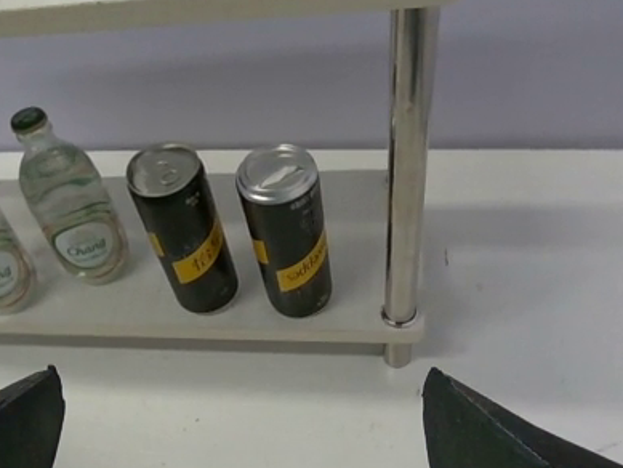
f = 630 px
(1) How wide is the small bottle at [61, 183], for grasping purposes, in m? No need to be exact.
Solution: 0.06
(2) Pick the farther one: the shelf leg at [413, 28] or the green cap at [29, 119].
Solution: green cap
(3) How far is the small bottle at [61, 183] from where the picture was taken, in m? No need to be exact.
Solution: 0.50
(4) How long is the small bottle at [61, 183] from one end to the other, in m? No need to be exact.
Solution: 0.17
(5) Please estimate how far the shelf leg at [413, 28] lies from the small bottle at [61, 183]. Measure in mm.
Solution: 304
